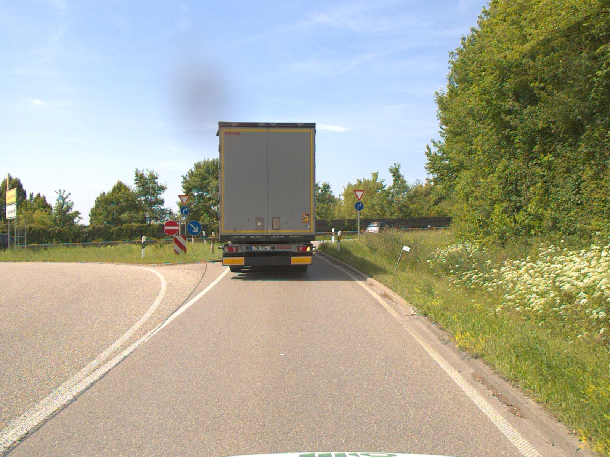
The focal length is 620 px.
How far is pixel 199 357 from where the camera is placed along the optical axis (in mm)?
7116

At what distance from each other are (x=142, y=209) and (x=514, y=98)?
179 feet

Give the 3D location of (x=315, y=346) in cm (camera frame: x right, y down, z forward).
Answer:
(14, 143, 782)

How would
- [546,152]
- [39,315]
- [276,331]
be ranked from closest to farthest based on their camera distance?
[276,331], [39,315], [546,152]

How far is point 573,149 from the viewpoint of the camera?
1550 cm

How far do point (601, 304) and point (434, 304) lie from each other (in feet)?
8.23

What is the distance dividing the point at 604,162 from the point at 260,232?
8239 millimetres

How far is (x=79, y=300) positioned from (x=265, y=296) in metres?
3.81

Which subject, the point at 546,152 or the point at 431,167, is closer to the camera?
the point at 546,152

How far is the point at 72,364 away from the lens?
6.80 metres

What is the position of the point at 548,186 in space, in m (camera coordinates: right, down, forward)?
(6.58, -1.07, 16.53)

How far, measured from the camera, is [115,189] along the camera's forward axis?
73.4 meters

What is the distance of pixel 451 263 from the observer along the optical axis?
57.0 feet

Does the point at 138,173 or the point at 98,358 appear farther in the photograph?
the point at 138,173

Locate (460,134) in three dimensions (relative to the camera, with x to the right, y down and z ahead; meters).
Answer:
(6.64, -3.83, 26.18)

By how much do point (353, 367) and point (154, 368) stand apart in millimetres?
2152

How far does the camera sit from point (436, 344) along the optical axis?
26.1ft

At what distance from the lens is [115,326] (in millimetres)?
9299

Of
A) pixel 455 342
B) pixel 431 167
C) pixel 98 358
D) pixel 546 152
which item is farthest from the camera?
pixel 431 167

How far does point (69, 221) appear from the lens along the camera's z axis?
192 ft

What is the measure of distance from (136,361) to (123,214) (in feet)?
222

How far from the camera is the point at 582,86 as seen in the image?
14136 mm

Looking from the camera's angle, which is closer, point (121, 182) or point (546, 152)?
point (546, 152)
